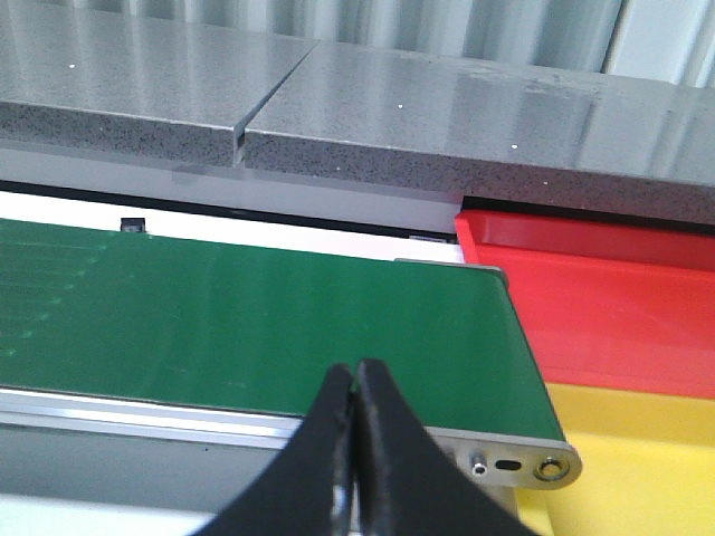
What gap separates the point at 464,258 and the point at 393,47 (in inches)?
29.92

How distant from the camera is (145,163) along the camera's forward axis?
53.6 cm

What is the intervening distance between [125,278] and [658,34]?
1038mm

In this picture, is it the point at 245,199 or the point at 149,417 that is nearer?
the point at 149,417

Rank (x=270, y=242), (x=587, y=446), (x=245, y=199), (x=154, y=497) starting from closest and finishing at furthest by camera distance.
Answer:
(x=154, y=497) → (x=587, y=446) → (x=270, y=242) → (x=245, y=199)

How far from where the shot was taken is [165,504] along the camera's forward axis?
0.275 metres

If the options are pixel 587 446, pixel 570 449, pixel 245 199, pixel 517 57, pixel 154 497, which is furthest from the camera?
pixel 517 57

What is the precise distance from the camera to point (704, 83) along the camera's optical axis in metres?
1.024

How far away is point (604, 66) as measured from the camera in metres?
1.049

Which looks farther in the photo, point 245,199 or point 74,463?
point 245,199

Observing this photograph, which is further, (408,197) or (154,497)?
(408,197)

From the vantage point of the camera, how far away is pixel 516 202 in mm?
542

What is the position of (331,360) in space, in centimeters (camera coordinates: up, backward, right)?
(-5.4, -28.1, -1.2)

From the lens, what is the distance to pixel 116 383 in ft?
0.826

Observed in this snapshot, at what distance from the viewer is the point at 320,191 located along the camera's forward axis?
549mm

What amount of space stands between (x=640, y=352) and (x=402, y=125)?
31.1 cm

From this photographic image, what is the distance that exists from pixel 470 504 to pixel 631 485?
303 mm

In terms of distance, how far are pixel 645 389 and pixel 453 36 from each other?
2.862 ft

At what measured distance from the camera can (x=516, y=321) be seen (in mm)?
330

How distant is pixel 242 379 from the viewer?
0.861ft

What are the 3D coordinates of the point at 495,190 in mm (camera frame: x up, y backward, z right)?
(61, -521, 134)

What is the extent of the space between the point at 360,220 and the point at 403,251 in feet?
0.202

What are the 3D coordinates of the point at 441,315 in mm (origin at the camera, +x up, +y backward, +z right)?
(-36, -325, 52)
